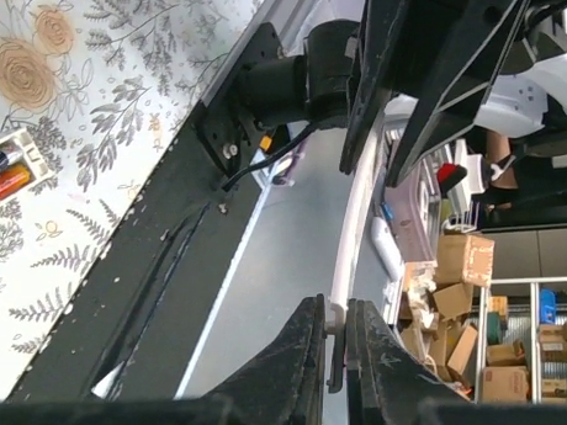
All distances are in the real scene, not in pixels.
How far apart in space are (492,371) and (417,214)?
3.28 metres

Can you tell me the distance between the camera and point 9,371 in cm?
30.8

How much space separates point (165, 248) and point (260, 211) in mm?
148

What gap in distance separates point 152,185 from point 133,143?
0.03m

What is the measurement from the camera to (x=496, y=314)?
13.521 ft

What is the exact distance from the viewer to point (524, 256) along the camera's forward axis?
14.361 ft

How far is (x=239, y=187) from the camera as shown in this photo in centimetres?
52.5

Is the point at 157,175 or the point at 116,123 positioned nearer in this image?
the point at 116,123

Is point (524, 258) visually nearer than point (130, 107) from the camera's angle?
No

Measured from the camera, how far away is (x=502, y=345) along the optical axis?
155.03 inches

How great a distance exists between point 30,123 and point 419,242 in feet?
2.47

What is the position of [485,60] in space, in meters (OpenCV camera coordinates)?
(0.094, -0.071, 0.241)

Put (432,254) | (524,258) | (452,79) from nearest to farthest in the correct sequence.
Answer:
(452,79) → (432,254) → (524,258)

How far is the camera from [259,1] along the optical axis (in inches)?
23.85

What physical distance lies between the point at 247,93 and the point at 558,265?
4.46 m

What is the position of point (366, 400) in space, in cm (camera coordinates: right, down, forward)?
(1.2, 2.7, 7.3)

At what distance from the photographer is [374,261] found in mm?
856

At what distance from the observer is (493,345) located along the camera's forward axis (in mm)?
3971

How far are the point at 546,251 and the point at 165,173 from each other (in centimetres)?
454.7

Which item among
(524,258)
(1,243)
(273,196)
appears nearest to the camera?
(1,243)

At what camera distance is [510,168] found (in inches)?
57.37

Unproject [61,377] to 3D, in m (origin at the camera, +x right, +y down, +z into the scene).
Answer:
(-0.134, 0.101, 0.335)
